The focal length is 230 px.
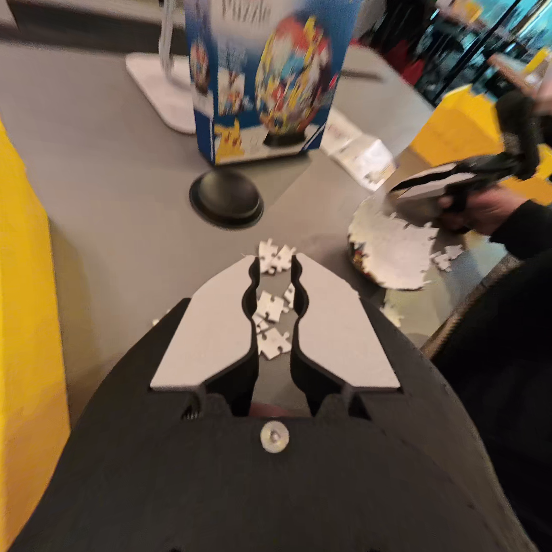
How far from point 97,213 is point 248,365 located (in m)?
0.248

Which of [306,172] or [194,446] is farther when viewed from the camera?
[306,172]

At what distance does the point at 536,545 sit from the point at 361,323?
22.7 centimetres

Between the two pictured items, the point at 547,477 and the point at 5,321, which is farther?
the point at 547,477

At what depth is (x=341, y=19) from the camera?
10.50 inches

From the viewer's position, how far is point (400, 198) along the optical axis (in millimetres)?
384

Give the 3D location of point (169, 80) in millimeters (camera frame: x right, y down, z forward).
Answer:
(-161, -294, 349)

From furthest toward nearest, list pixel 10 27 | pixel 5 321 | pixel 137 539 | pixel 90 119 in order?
pixel 10 27 → pixel 90 119 → pixel 5 321 → pixel 137 539

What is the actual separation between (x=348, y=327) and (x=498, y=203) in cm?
44.2

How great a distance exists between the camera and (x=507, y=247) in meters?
0.377

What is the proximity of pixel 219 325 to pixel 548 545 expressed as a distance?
25.9 cm

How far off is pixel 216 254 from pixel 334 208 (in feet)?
0.659

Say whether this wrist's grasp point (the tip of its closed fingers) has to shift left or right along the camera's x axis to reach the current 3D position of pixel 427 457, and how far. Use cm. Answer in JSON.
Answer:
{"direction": "right", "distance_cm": 3.0}

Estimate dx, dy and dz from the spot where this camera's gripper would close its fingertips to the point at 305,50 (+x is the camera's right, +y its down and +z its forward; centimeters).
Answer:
(3.3, -24.8, 12.3)

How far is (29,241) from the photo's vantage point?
14.8 cm

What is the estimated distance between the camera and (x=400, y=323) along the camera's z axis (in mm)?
292

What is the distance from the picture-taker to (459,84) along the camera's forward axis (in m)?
3.691

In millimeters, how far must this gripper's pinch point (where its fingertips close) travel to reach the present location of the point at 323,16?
300

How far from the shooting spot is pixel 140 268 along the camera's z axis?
8.61 inches

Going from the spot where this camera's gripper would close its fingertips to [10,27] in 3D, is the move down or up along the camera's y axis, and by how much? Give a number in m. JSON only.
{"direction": "up", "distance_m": 0.309}

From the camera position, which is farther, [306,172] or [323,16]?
[306,172]

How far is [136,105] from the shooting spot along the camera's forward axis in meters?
0.312

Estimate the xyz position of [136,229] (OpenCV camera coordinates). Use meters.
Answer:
(-0.141, -0.047, 0.235)

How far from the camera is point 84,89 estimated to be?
11.53 inches

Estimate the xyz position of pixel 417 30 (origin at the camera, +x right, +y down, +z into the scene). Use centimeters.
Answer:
(156.5, -271.0, 255.5)

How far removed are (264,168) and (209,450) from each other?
0.350 metres

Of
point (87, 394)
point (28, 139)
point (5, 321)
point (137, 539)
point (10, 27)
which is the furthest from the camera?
point (10, 27)
